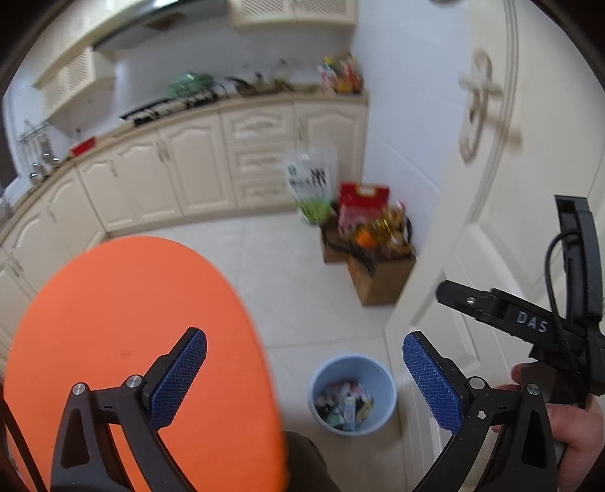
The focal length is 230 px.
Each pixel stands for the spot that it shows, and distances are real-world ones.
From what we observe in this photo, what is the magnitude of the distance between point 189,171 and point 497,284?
161.5 centimetres

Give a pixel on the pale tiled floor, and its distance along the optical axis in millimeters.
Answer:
(303, 272), 1300 millimeters

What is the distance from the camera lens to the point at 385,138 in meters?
1.032

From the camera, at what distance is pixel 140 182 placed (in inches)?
51.85

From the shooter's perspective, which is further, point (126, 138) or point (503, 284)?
point (126, 138)

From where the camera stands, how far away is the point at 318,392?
76.1 centimetres

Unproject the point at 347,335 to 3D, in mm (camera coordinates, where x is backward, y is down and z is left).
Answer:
(-1024, 320, -196)

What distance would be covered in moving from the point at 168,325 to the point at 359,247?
0.868 m

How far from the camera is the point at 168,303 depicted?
10.84 inches

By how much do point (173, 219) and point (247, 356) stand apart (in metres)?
1.683

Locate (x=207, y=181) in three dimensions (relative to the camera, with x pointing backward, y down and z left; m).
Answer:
(-1.420, -0.536, 0.626)

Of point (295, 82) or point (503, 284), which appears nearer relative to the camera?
point (503, 284)

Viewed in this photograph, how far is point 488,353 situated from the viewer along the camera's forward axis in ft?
1.101

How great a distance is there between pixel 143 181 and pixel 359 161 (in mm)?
1468

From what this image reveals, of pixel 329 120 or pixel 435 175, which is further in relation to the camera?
pixel 329 120

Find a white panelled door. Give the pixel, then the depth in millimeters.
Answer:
(492, 227), 347 millimeters

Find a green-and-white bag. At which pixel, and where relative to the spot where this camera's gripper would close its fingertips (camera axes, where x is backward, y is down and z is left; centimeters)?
[312, 185], offset (-127.0, -50.7, -5.5)

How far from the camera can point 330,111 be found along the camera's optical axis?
1.176 meters

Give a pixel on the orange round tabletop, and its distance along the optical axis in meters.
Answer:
(125, 322), 0.253 meters

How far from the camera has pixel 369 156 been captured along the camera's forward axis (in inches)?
50.88

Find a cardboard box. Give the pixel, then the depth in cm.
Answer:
(378, 276), 98.8 cm

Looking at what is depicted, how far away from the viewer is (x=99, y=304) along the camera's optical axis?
0.271 m

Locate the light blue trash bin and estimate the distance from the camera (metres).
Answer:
[352, 394], 0.750 metres
